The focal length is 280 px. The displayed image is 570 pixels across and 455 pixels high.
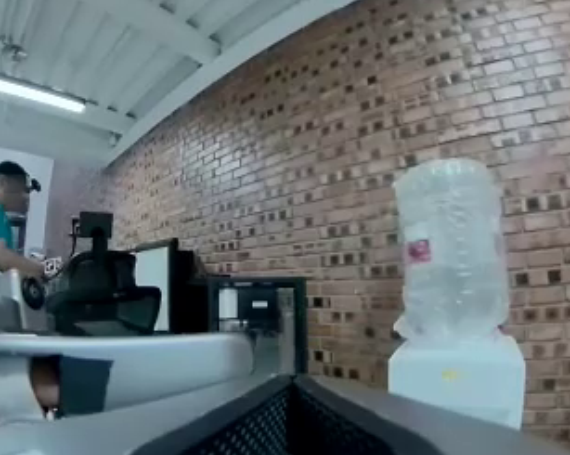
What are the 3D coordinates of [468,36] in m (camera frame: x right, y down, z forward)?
(0.727, -0.781, 0.887)

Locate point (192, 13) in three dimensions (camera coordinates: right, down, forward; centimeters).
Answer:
(-66.3, -151.6, 169.4)

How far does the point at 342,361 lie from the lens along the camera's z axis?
105.0 centimetres

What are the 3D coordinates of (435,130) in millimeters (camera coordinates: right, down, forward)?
(559, -368, 951)

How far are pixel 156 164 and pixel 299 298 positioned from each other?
1.799 m

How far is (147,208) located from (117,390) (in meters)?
2.386

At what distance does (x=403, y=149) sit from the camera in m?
1.019

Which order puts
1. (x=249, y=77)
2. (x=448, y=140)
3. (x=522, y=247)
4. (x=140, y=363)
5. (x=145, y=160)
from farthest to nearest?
(x=145, y=160) > (x=249, y=77) > (x=448, y=140) > (x=522, y=247) > (x=140, y=363)

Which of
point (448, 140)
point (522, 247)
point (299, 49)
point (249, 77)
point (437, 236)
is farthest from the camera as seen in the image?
point (249, 77)

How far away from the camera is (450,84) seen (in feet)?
3.041

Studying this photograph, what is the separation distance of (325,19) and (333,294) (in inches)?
56.13

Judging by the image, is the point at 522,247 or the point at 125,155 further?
the point at 125,155

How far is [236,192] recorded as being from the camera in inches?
61.24

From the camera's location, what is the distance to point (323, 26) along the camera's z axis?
52.59 inches

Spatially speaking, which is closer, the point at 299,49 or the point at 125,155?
the point at 299,49

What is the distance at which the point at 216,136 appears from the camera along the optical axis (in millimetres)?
1743

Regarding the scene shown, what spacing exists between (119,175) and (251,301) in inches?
98.71

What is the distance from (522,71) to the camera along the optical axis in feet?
2.490

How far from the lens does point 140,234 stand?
2.237 metres

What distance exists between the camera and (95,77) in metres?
2.160

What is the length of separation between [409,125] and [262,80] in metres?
0.939

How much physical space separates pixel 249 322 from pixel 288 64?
134.6cm

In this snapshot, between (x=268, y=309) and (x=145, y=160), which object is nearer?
(x=268, y=309)
